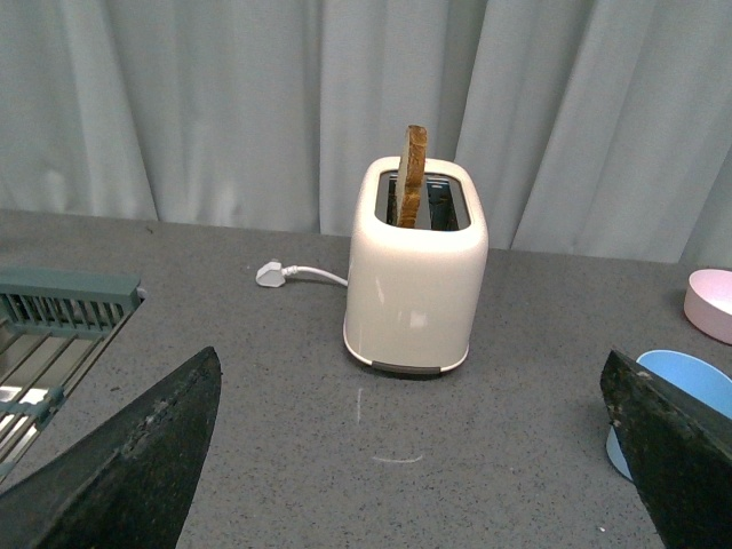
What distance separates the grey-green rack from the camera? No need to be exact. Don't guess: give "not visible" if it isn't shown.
61 centimeters
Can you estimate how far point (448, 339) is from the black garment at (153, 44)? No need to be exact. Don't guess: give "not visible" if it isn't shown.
not visible
